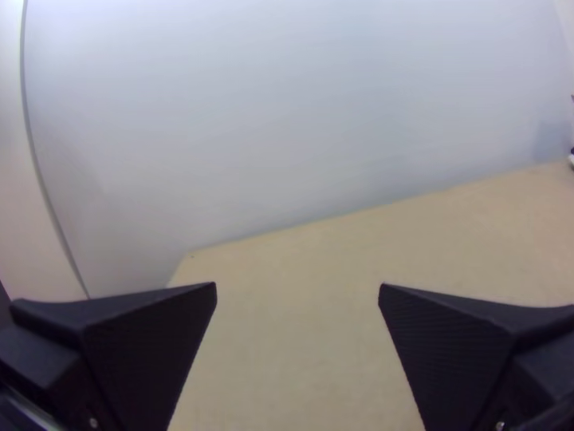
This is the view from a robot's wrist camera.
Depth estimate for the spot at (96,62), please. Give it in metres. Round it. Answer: I'd say 0.45m.
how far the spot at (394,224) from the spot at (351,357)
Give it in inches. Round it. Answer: roughly 12in
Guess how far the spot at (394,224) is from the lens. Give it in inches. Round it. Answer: Around 18in.
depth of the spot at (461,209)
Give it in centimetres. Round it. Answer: It's roughly 45cm from the lens.
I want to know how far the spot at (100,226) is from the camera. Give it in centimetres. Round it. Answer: About 58cm.
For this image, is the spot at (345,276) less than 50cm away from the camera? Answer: yes
